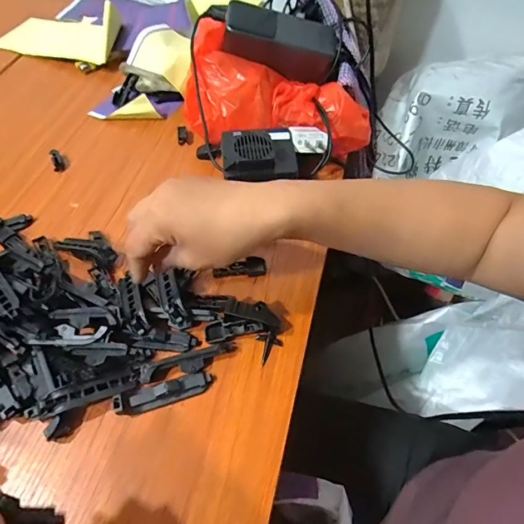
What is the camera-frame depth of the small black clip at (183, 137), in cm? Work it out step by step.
Edges: (182, 125), (183, 145)
Physical span across the view ~ 2.4 cm
Span in pixels = sqrt((183 - 182)**2 + (145 - 125)**2) = 20 px
Focal length ~ 390 px
Depth = focal length * physical span / span in pixels = 390 * 2.4 / 20 = 46.8 cm
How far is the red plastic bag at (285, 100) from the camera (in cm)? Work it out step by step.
Edges: (193, 49), (370, 141)
Physical span across the view ~ 22.9 cm
Span in pixels = sqrt((370 - 193)**2 + (141 - 49)**2) = 199 px
Depth = focal length * physical span / span in pixels = 390 * 22.9 / 199 = 44.9 cm
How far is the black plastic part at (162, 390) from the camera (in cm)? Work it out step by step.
Edges: (113, 409), (213, 379)
Physical span across the view ~ 8.2 cm
Span in pixels = sqrt((213 - 113)**2 + (409 - 379)**2) = 104 px
Depth = focal length * physical span / span in pixels = 390 * 8.2 / 104 = 30.7 cm
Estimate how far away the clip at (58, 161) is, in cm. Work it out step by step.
Edges: (54, 149), (61, 172)
Physical span across the view ~ 2.8 cm
Span in pixels = sqrt((61 - 54)**2 + (172 - 149)**2) = 24 px
Depth = focal length * physical span / span in pixels = 390 * 2.8 / 24 = 45.5 cm
